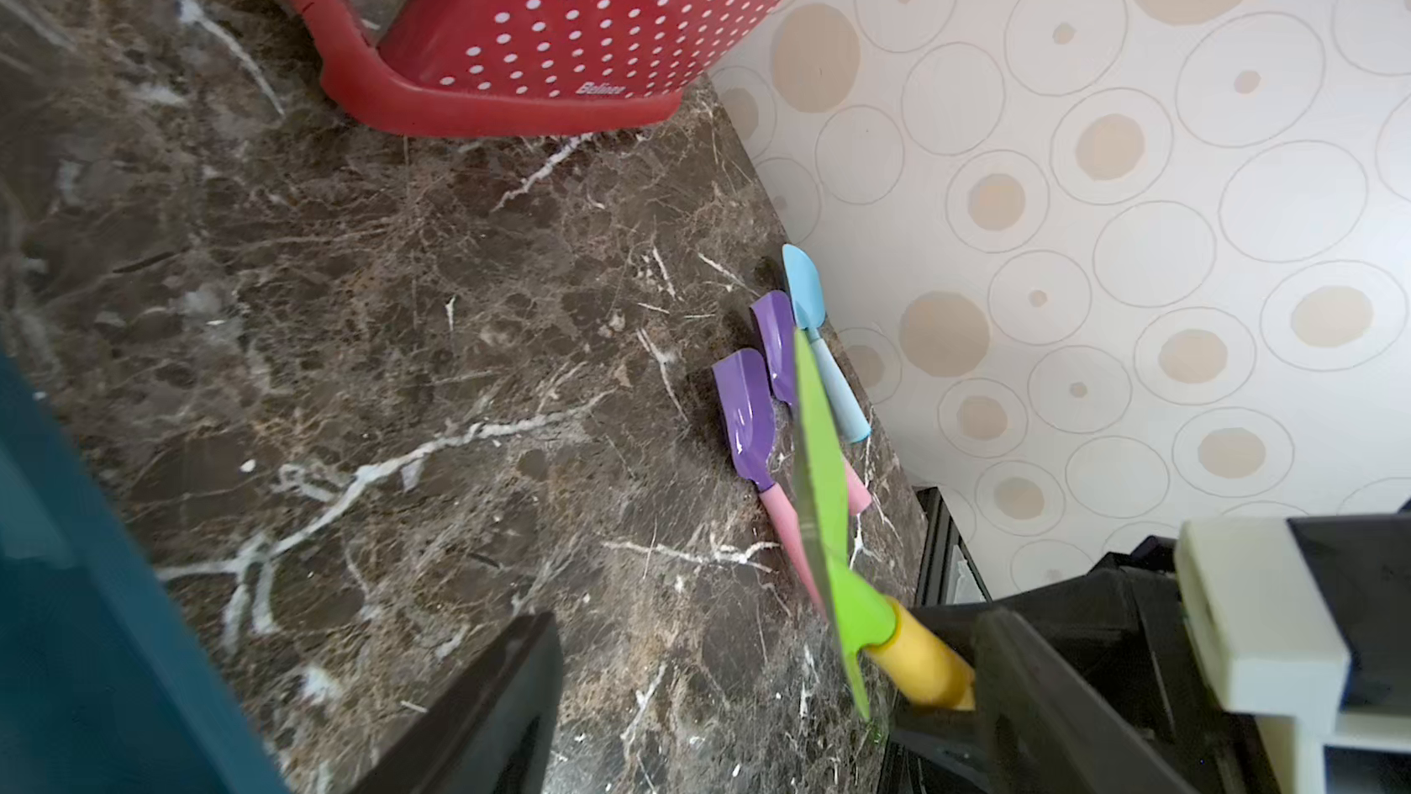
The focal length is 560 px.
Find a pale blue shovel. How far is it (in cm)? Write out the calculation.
Pixel: (852, 423)
Endpoints: (789, 245), (856, 442)
Span in pixels = √((856 - 789)² + (442 - 245)²) = 208 px
Physical span ≈ 20.0 cm
Depth = focal length · physical span / span in pixels = 560 · 20.0 / 208 = 53.8 cm
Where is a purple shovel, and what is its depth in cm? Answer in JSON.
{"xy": [774, 308], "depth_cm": 50.6}
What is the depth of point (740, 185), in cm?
58.7
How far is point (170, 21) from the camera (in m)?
0.230
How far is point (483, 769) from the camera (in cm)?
7.2
